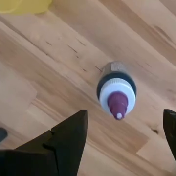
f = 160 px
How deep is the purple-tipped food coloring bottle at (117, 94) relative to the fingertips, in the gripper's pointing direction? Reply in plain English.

Depth-wise, along the approach, the purple-tipped food coloring bottle at (117, 94) lies in front of the fingers by 9 mm.

